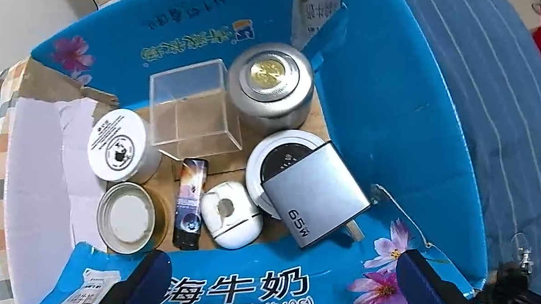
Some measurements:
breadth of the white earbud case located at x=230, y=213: 4 centimeters
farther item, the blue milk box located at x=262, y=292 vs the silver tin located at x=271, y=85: the silver tin
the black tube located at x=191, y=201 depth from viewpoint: 24 centimeters
